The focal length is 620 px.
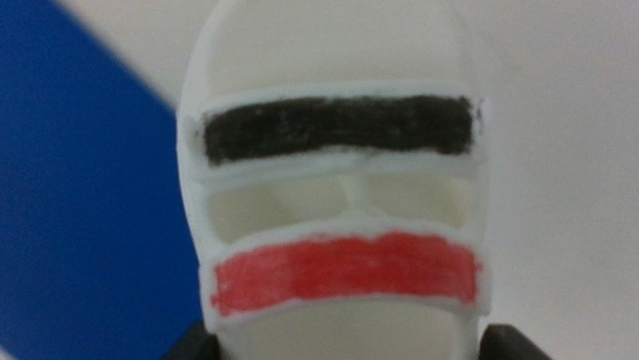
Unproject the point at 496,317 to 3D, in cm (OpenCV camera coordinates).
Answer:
(6.1, 4.7, 21.3)

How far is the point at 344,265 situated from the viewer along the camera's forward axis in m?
0.102

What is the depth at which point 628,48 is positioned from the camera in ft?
0.640

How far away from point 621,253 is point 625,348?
3.4 centimetres

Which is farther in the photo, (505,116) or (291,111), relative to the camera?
(505,116)

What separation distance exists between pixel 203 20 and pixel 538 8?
102 millimetres

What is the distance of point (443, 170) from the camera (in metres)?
0.109

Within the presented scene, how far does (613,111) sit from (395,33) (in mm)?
117

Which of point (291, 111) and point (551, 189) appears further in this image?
point (551, 189)

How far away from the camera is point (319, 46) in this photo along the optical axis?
11.3 centimetres

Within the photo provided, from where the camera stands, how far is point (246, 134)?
109 millimetres

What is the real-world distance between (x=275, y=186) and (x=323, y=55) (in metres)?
0.025

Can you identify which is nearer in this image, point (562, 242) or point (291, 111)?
point (291, 111)

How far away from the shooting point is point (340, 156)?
107 mm

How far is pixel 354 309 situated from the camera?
0.103m

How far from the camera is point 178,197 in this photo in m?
0.195

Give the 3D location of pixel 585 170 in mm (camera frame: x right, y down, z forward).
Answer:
(86, -3, 203)

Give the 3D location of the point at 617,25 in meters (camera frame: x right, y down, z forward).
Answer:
(0.091, -0.047, 0.194)

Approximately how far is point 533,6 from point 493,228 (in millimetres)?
71

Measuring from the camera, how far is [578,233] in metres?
0.206
